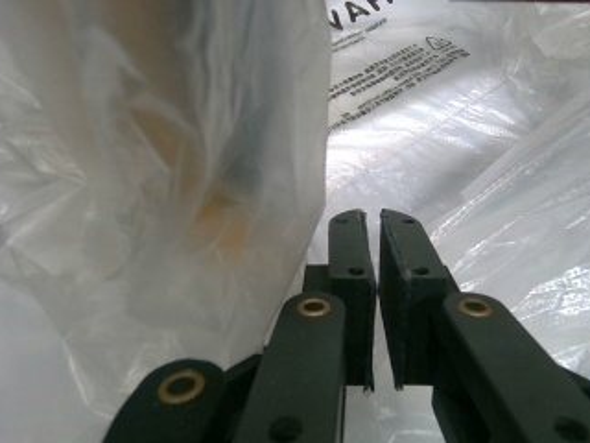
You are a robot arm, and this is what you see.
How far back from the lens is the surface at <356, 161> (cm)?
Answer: Roughly 17.9 cm.
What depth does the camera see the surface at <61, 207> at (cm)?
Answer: 16.2 cm.
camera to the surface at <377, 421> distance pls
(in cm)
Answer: About 9.5 cm from the camera.
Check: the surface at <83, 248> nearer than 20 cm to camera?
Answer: yes
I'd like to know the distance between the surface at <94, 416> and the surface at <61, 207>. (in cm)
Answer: It comes to 9.1 cm.
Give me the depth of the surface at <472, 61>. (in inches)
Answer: That's 8.9 in.
